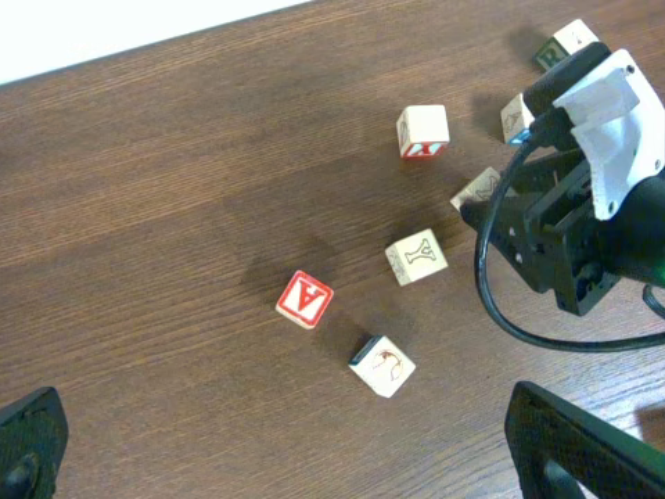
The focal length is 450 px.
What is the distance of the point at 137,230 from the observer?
1.091 ft

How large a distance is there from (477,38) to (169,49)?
10.76 inches

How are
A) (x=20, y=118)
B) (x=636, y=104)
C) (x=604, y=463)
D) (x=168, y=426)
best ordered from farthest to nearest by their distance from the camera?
(x=20, y=118)
(x=168, y=426)
(x=636, y=104)
(x=604, y=463)

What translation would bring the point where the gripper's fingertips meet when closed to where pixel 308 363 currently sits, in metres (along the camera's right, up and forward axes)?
(-0.008, -0.050, 0.236)

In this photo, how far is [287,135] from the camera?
369 mm

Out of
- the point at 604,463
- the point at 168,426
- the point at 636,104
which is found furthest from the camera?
the point at 168,426

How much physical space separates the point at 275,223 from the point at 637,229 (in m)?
0.228

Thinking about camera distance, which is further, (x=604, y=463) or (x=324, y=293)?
(x=324, y=293)

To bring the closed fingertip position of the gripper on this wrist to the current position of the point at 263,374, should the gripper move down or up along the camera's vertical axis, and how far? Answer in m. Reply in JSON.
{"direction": "down", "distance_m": 0.057}

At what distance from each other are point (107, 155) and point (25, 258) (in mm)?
99

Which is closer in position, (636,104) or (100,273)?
(636,104)

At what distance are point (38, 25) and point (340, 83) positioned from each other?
0.237 metres

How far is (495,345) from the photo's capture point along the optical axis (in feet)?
1.166

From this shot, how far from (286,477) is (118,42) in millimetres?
365

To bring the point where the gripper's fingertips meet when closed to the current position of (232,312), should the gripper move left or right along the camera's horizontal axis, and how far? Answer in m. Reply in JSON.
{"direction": "left", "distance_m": 0.065}

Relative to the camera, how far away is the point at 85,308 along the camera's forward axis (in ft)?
1.030

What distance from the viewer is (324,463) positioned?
0.317 metres

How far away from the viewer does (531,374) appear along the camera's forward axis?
0.355m

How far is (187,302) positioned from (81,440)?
118 millimetres

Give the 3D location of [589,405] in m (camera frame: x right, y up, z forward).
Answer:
(0.193, -0.118, 0.356)

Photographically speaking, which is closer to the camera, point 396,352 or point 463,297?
point 396,352

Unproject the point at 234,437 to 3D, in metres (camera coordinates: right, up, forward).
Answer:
(-0.069, -0.132, 0.311)

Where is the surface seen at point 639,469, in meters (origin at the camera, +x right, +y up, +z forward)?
(0.043, -0.031, 0.067)

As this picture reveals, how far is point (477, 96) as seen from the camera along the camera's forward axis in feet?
1.327

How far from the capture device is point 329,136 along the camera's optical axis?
14.74 inches

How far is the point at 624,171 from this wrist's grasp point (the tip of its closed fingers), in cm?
22.7

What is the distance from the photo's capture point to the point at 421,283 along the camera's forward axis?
358mm
